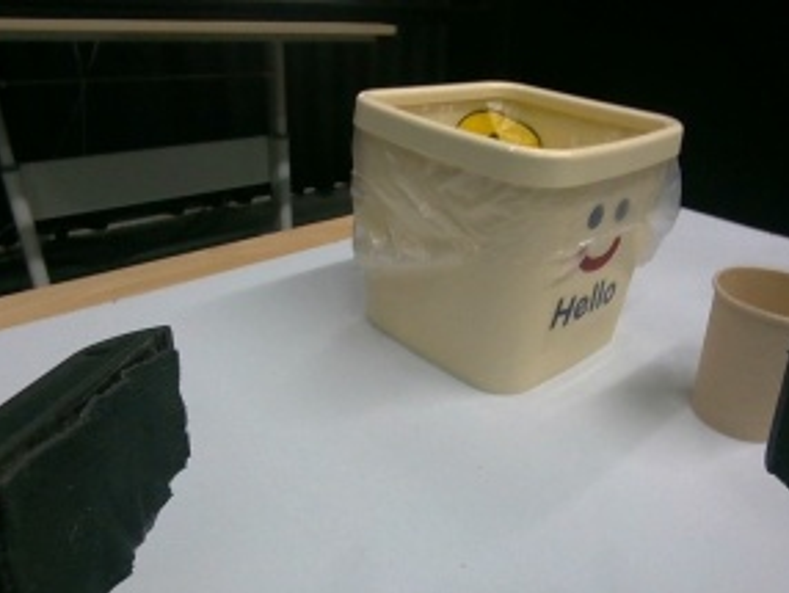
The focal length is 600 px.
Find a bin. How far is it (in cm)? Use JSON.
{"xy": [514, 183], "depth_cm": 29.0}
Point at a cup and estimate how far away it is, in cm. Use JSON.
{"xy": [735, 376], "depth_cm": 32.1}
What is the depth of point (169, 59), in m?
1.878
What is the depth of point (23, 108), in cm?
160.8
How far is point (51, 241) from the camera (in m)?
1.987
